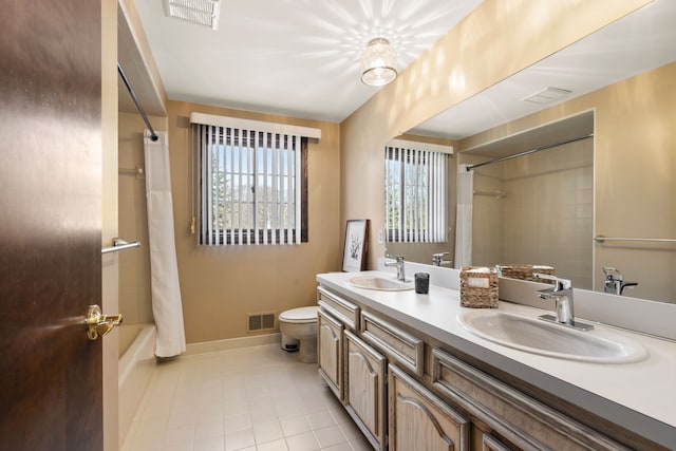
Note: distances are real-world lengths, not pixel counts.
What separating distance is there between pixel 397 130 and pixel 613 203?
151 cm

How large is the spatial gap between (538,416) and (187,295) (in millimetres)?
2873

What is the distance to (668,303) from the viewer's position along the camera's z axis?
101cm

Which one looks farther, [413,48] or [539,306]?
[413,48]

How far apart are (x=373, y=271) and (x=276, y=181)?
1353 millimetres

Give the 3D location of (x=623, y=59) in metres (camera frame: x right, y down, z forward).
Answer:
(1.04, -0.60, 1.14)

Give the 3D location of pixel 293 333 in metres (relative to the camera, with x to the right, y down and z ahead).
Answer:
(-0.39, 0.93, 2.70)

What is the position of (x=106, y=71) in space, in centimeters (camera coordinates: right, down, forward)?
(-89, -59, 120)

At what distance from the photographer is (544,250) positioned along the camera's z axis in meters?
1.42

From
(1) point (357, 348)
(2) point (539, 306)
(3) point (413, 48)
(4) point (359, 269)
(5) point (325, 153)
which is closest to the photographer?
(2) point (539, 306)

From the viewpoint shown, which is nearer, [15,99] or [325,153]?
[15,99]

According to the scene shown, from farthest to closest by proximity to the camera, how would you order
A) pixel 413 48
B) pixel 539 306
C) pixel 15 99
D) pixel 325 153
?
pixel 325 153, pixel 413 48, pixel 539 306, pixel 15 99

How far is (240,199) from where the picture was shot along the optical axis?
3020 mm

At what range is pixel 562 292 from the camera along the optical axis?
114 centimetres

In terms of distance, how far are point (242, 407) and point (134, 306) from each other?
54.9 inches

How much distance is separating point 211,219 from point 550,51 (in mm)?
2716

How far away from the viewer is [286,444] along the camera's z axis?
1723 millimetres

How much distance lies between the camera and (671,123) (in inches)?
39.4

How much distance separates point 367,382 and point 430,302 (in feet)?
1.76

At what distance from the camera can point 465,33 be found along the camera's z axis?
5.74ft

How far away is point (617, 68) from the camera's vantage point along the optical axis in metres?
1.15

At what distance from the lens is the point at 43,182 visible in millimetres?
528

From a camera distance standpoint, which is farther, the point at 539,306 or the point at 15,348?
the point at 539,306
